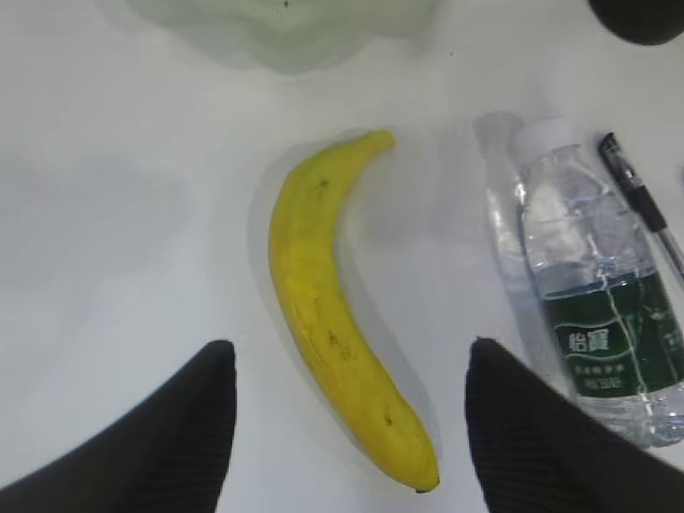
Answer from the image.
Depth-wise, pixel <64, 467> or the bottle located at <599, 310>: which comes first?

pixel <64, 467>

Is pixel <0, 261> nearer to the camera than pixel <527, 476>, or the other way round?

pixel <527, 476>

Tell me how far into the scene the banana located at <332, 322> sits, measured from the camera. (in centimeters) No need to be exact. Say it as you would aloud.

twenty-six centimetres

How far into the scene is pixel <234, 408>, counting from the camera (centimeters)? No need to be exact. Say it as you would aloud.

twelve centimetres

